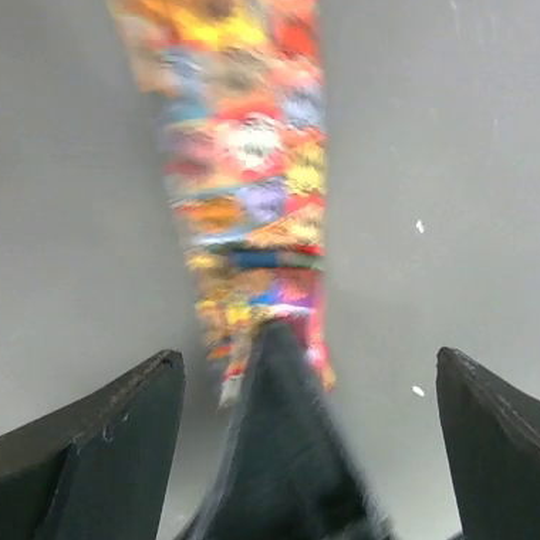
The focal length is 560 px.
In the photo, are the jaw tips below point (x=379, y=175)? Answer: yes
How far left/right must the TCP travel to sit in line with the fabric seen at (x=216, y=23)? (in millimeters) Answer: left by 29
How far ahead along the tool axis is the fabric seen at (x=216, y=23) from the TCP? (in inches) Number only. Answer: 3.6
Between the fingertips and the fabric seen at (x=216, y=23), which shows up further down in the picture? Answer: the fingertips
